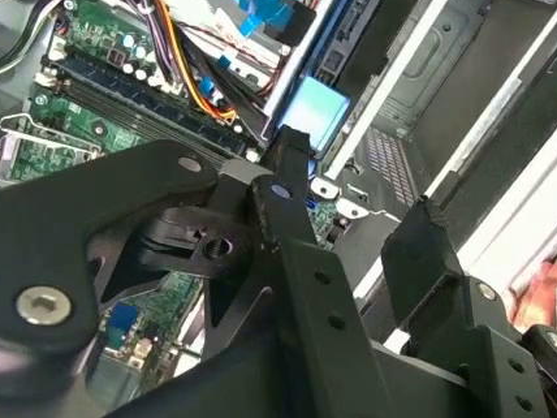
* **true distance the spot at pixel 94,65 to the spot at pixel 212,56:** 94mm
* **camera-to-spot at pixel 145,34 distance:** 352mm
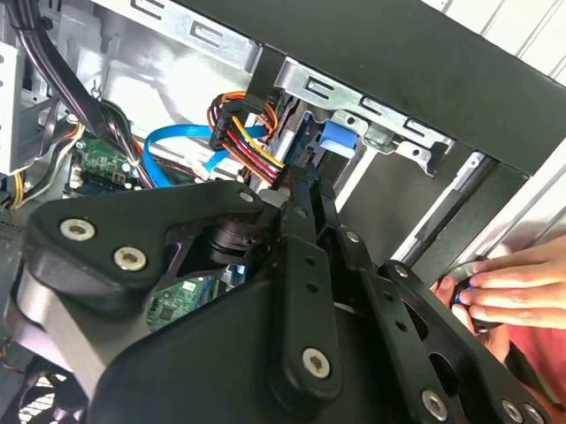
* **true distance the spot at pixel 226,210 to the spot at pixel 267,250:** 22mm
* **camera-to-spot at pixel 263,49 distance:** 133mm
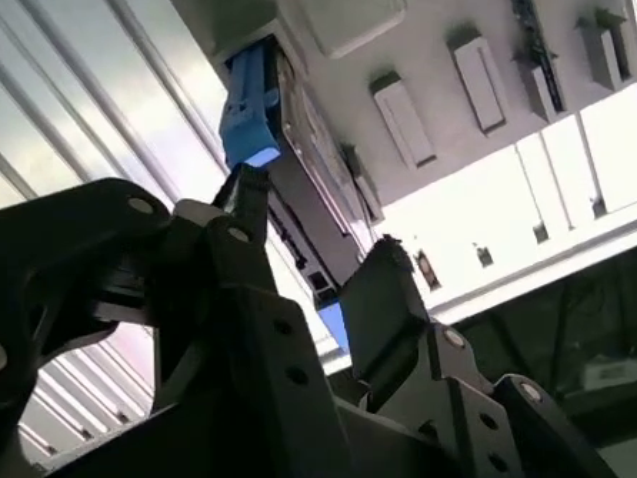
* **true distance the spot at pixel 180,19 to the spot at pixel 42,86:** 91mm
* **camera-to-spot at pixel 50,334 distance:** 90mm
